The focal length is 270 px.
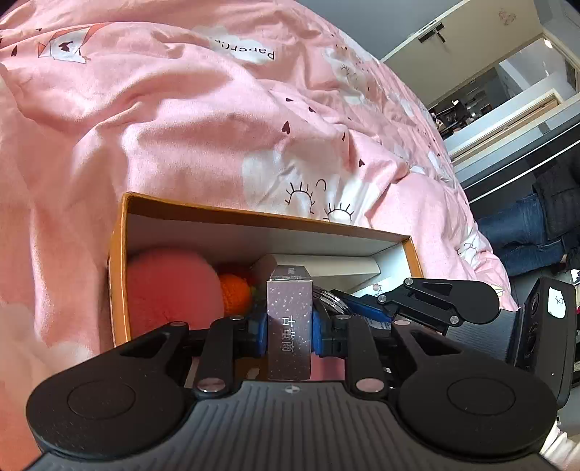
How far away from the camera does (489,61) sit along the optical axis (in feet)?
4.94

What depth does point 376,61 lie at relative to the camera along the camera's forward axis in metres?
1.00

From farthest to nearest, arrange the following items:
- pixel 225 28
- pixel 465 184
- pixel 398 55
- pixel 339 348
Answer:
pixel 465 184 → pixel 398 55 → pixel 225 28 → pixel 339 348

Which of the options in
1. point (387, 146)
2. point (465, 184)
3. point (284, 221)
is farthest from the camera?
point (465, 184)

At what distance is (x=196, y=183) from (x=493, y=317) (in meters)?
0.27

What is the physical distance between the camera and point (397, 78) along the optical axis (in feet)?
3.62

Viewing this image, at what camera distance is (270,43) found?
429mm

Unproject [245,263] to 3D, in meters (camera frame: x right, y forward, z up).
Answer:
(-0.040, 0.232, -0.018)

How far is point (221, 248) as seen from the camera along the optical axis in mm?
187

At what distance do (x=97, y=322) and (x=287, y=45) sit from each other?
575mm

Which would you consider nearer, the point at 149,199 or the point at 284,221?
the point at 149,199

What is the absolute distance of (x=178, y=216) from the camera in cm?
13.0

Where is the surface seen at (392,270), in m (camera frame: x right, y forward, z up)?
(0.125, 0.316, -0.034)

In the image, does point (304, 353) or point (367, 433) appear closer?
point (367, 433)

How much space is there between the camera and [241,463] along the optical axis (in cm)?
3.6

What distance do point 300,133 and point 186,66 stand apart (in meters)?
0.16

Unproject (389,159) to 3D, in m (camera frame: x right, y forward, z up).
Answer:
(0.153, 0.390, 0.129)

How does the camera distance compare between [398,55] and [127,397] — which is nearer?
[127,397]

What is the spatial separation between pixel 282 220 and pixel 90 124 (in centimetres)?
19.4

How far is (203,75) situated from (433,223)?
372 mm

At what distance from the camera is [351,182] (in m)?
0.39

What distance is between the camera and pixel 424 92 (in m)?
1.98

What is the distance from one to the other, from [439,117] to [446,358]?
5.07m
